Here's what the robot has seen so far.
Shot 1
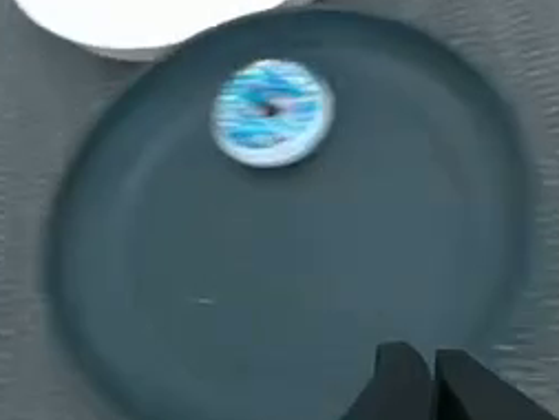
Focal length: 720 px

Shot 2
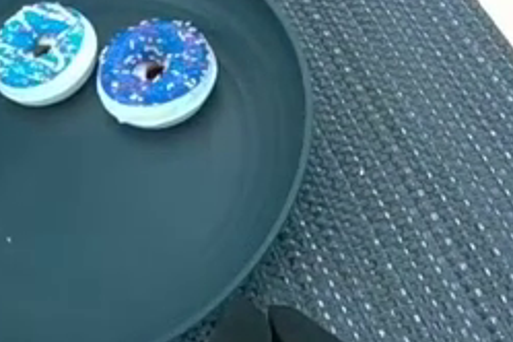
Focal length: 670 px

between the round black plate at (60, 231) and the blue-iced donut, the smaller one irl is the blue-iced donut.
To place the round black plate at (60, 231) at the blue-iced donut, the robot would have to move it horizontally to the right in the image.
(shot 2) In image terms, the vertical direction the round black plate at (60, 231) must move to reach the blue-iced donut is up.
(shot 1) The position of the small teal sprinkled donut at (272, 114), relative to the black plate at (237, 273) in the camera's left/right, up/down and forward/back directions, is 1.2 cm to the right, 6.6 cm up and 1.4 cm forward.
